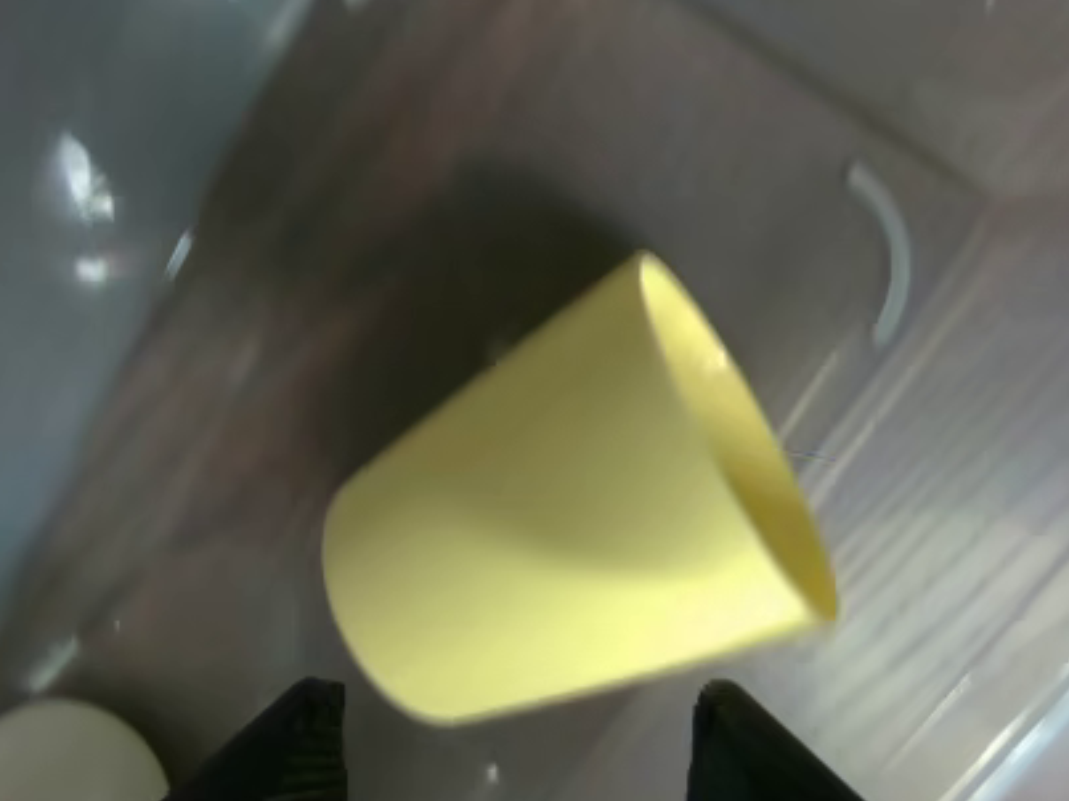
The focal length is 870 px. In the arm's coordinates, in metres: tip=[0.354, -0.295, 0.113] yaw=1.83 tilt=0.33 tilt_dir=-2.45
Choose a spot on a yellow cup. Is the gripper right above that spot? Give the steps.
Yellow cup: at (576, 550)
Spot straight below the gripper: (537, 579)
Offset right in the picture ≈ 0.007 m
Offset up in the picture ≈ 0.005 m
Picture right, in the arm's axes = (cos(yaw), sin(yaw)) = (cos(1.83), sin(1.83)) = (-0.256, 0.967)
Picture up, in the arm's axes = (-sin(yaw), cos(yaw)) = (-0.967, -0.256)
Move = offset right · picture right + offset up · picture up = 0.007 · (-0.256, 0.967) + 0.005 · (-0.967, -0.256) = (-0.007, 0.005) m
Goal = tip + move = (0.354, -0.295) + (-0.007, 0.005) = (0.347, -0.290) m
Distance to move = √((-0.007)² + 0.005²) = 0.009 m
Lined up (within 0.02 m)? 0.009 < 0.02, so yes
